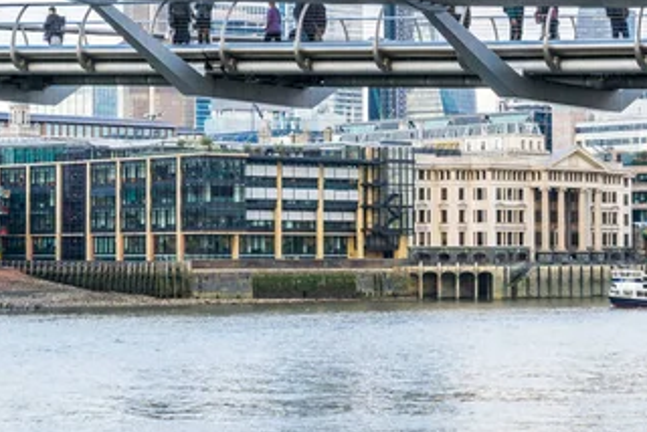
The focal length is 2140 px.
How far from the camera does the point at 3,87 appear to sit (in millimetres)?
39285

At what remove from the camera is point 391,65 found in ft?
115

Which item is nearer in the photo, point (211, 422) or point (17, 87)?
point (17, 87)

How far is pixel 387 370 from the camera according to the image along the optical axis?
251 feet

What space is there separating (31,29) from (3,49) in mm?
679

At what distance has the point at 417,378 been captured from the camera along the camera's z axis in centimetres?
7270

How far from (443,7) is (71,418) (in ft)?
93.2

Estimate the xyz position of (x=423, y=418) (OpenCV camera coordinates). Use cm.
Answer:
(270, 547, 5776)

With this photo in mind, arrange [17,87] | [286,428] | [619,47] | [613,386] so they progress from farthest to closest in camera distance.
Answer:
[613,386] → [286,428] → [17,87] → [619,47]

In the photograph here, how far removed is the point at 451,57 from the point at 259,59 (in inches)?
141

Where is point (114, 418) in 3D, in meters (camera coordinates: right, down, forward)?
(-5.69, 5.52, 58.52)

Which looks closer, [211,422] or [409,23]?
[409,23]

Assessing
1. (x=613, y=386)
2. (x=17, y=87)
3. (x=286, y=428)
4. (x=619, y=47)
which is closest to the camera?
(x=619, y=47)

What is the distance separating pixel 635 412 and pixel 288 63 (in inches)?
1014

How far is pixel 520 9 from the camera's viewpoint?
35876mm

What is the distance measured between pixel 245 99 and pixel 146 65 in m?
1.84

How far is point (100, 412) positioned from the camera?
60.4 metres

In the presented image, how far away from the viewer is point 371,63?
35245mm

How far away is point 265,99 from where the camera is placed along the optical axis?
37210mm

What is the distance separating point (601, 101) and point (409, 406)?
2773 cm

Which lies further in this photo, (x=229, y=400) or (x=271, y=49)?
(x=229, y=400)

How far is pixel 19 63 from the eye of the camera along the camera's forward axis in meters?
38.0

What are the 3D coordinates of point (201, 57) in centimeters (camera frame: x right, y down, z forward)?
(-210, -273, 3678)
